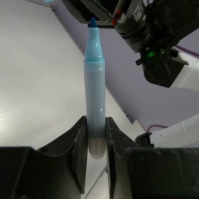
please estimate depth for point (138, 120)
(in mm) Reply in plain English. Relative to the camera, point (138, 120) sits at a depth of 823 millimeters.
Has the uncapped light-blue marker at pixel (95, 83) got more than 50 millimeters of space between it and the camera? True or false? True
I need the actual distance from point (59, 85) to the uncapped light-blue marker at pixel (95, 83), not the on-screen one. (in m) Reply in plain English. In the real scene, point (59, 85) and the uncapped light-blue marker at pixel (95, 83) are separated by 0.462 meters, point to point.
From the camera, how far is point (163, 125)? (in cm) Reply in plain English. Looking through the camera, point (163, 125) is about 77.3 centimeters away.
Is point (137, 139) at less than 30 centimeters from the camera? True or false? False
